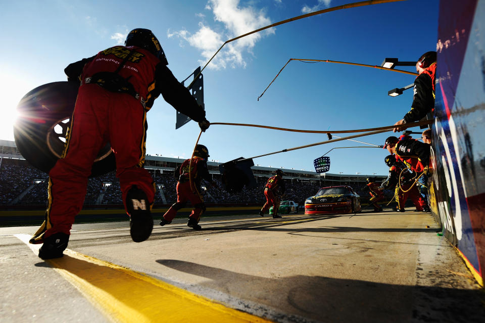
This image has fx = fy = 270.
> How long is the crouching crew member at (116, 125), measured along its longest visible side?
1.52 meters
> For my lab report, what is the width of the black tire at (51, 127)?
0.66 meters
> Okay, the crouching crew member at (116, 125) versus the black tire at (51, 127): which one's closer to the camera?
The crouching crew member
